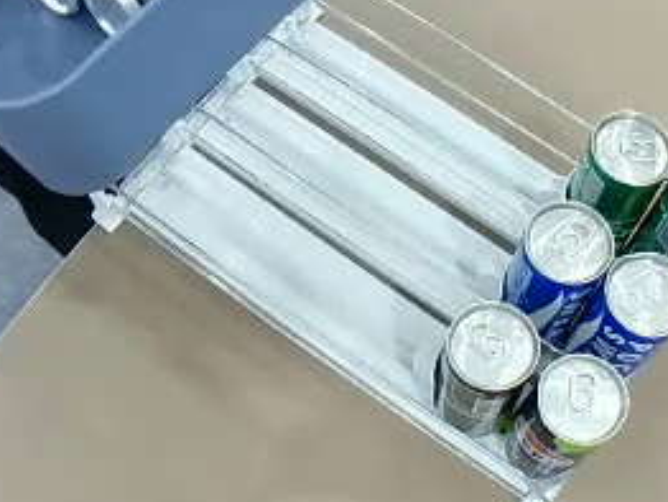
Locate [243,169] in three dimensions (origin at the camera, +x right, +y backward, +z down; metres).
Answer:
(-0.067, -0.672, -0.060)

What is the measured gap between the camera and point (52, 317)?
63.7 centimetres

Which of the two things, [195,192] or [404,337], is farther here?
[195,192]

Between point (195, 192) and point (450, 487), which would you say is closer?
point (450, 487)

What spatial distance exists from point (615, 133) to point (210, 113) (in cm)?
31.0

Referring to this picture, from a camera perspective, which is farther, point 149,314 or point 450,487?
point 149,314

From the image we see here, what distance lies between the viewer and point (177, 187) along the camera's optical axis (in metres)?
0.667

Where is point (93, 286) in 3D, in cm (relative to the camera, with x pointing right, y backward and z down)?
(-17.4, -64.5, 2.4)

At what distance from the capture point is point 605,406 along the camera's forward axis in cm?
47.6

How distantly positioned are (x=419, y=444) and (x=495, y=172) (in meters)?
0.209

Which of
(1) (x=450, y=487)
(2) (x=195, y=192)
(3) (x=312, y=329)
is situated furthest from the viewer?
(2) (x=195, y=192)

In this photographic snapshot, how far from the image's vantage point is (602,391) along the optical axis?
0.479 metres

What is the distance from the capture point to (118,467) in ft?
1.948

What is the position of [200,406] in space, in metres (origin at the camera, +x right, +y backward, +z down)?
(-0.092, -0.609, 0.103)

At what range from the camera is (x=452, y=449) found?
23.31 inches

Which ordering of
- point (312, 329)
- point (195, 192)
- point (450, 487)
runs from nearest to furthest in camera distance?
point (450, 487), point (312, 329), point (195, 192)

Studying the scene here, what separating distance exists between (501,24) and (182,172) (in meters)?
0.284

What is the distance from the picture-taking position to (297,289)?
24.97 inches

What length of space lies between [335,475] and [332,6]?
377 mm

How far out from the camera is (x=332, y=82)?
700 mm

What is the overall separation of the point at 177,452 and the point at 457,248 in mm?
239

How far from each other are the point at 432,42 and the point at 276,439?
0.337m

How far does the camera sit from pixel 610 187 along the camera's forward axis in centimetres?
51.9
